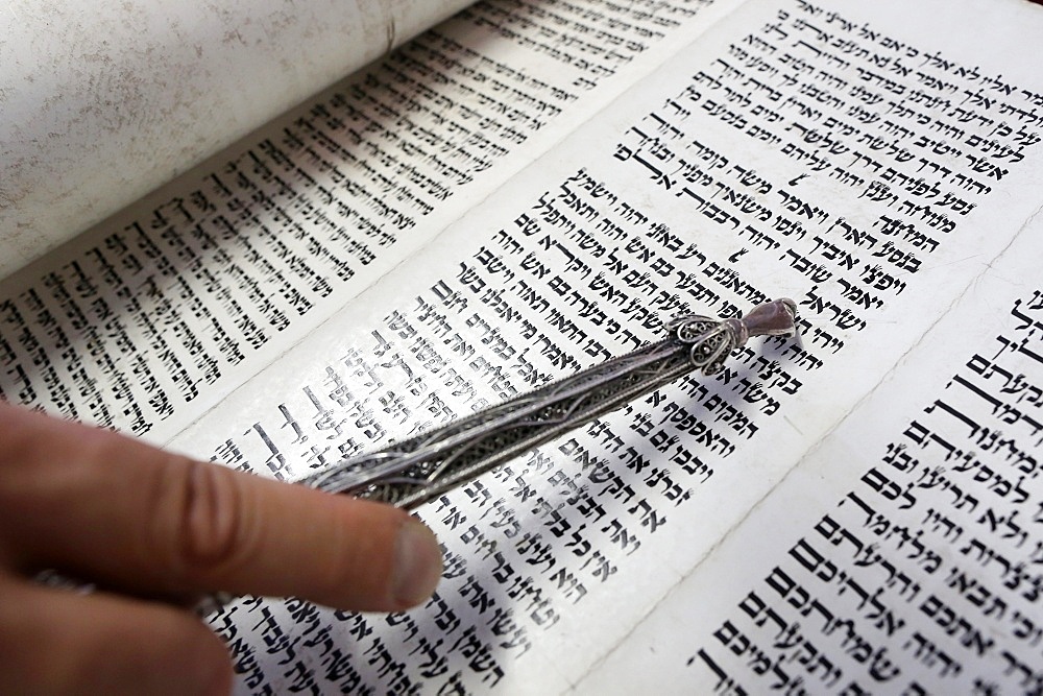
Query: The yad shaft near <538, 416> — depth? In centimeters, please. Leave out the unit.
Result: 17.8
